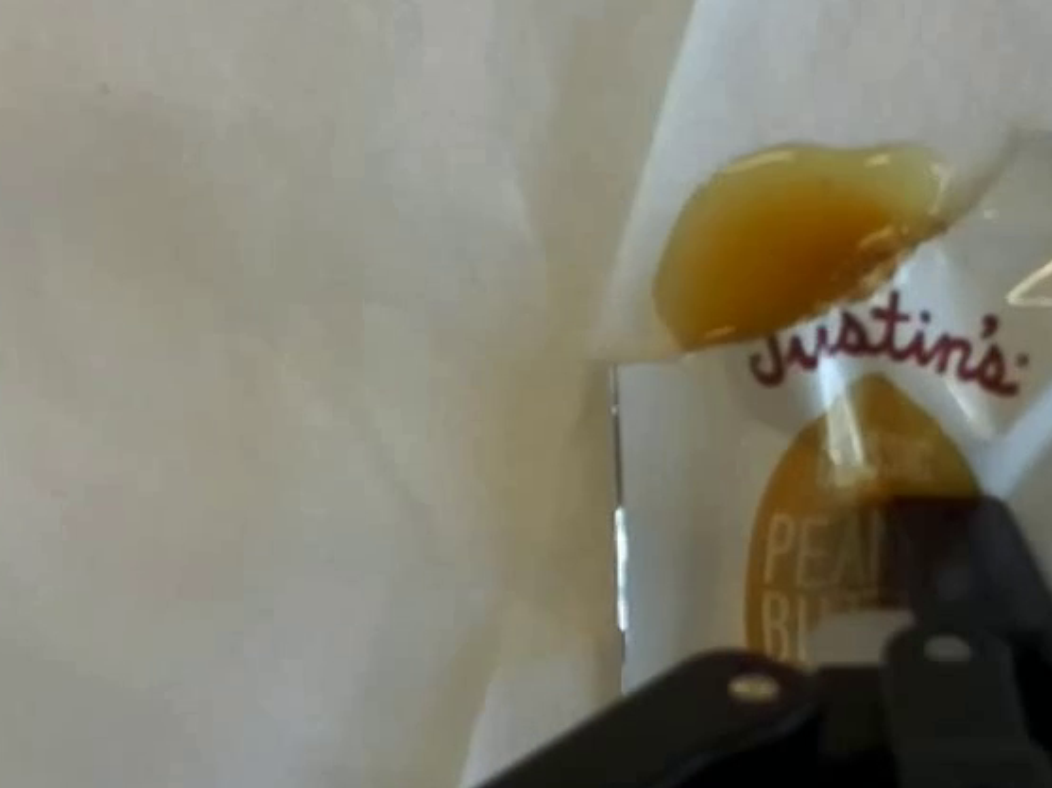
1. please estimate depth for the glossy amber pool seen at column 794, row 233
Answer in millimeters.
about 157 millimeters
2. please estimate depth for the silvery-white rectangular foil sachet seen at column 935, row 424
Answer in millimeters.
about 158 millimeters
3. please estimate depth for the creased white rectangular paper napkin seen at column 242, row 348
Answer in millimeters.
about 171 millimeters
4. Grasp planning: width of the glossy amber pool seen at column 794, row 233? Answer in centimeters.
about 2.0 centimeters
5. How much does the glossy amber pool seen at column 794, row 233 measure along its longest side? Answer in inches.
about 1.4 inches
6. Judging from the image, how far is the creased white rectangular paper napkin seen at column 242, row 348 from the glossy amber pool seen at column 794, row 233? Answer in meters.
about 0.070 meters
